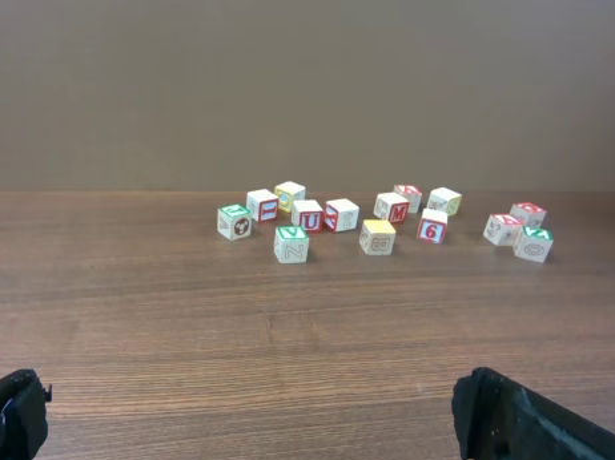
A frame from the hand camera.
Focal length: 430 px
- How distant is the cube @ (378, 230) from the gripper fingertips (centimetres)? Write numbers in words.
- Forty-two centimetres
